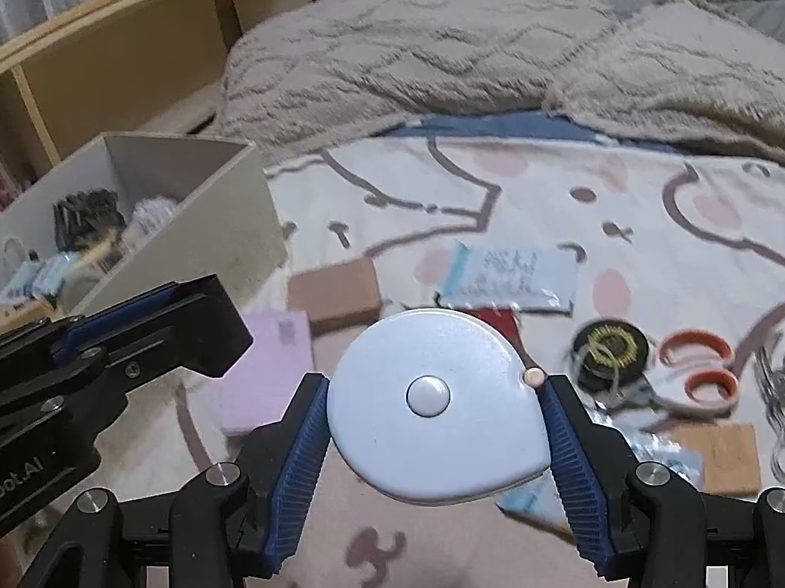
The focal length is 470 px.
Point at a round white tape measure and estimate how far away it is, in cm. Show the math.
Position in the image: (434, 415)
Endpoints: (333, 440), (523, 377)
Size in pixels = √((523 − 333)² + (440 − 377)²) = 200 px
Physical size ≈ 4.9 cm
Depth = focal length × physical size ÷ size in pixels = 470 × 4.9 ÷ 200 = 11.5 cm
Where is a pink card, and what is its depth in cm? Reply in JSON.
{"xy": [251, 395], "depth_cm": 27.5}
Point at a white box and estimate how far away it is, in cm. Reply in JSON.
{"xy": [226, 229], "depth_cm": 32.9}
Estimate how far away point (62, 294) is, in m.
0.297
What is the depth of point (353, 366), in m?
0.115
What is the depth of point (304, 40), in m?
0.606
